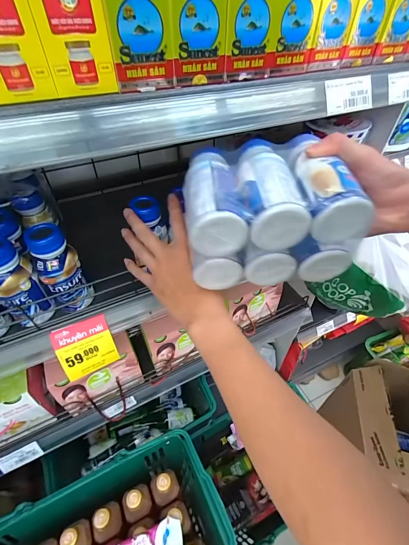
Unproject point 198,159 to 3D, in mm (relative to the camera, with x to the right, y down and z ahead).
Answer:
(-7, -123, 301)

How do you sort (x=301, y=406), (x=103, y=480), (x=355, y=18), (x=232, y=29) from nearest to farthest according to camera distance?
(x=301, y=406) → (x=232, y=29) → (x=355, y=18) → (x=103, y=480)

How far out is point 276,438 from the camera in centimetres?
21.7

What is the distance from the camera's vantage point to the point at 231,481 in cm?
94.7

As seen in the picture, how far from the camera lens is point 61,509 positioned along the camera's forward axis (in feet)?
1.818

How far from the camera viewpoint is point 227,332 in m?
0.298

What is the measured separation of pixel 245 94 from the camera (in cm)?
30.1

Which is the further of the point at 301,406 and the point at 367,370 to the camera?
the point at 367,370

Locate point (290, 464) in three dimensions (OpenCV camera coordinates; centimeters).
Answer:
(6.2, 13.9, 19.9)

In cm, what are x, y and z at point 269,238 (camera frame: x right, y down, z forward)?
(6.3, -3.3, 26.7)

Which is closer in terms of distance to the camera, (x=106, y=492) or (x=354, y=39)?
(x=354, y=39)

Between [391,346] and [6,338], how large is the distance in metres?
1.283

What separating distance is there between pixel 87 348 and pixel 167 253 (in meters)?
0.209

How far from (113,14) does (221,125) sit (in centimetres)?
12.8

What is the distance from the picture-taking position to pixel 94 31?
229mm

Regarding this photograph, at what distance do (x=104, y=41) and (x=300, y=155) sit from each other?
0.689 feet

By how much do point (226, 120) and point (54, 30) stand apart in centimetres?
16.5

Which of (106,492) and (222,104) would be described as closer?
(222,104)

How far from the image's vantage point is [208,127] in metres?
0.293

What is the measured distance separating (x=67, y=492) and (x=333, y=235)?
66.2 centimetres

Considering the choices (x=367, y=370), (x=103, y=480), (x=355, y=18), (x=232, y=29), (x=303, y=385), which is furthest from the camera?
(x=303, y=385)

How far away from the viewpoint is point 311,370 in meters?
1.178

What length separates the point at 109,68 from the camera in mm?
248
